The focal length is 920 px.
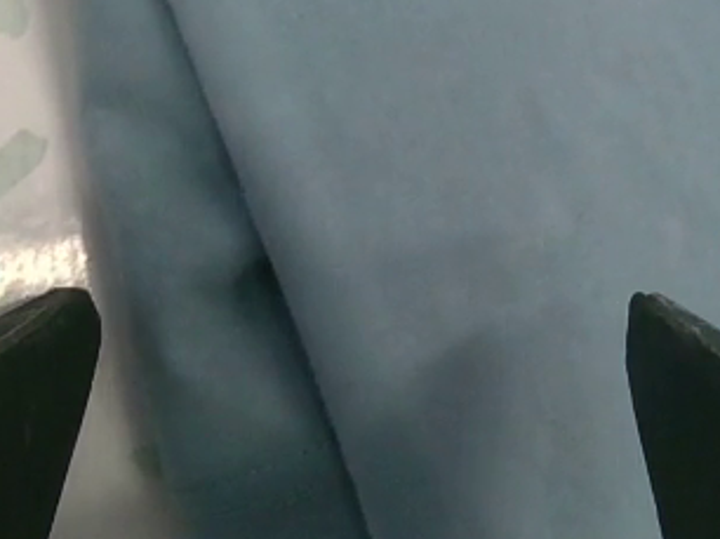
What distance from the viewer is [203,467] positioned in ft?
0.521

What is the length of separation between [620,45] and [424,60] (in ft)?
0.195

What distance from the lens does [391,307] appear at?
17.9cm

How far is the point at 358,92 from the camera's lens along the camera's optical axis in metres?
0.173

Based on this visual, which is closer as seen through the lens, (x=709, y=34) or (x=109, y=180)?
(x=109, y=180)

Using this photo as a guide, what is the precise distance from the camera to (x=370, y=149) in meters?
0.176

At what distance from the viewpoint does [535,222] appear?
0.203m

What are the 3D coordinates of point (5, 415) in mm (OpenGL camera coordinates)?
(-44, -18, -120)

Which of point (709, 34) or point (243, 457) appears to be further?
point (709, 34)

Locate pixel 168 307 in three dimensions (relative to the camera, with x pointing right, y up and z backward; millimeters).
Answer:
(-32, -6, -155)

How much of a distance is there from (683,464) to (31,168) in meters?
0.111

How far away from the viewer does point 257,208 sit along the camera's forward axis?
158 mm

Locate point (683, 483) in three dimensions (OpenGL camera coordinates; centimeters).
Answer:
(4.2, -2.8, -12.2)

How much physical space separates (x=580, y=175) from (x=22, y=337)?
13.3cm

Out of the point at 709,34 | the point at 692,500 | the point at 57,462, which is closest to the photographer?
the point at 692,500

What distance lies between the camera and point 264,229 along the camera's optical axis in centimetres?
15.9

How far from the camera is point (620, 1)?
0.700ft

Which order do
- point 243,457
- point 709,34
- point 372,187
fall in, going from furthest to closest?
1. point 709,34
2. point 372,187
3. point 243,457

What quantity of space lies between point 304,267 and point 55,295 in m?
0.041

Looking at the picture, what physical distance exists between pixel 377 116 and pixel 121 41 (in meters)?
0.051

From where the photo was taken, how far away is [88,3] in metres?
0.150

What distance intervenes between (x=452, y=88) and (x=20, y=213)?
8.7cm

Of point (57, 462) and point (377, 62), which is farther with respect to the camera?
point (377, 62)
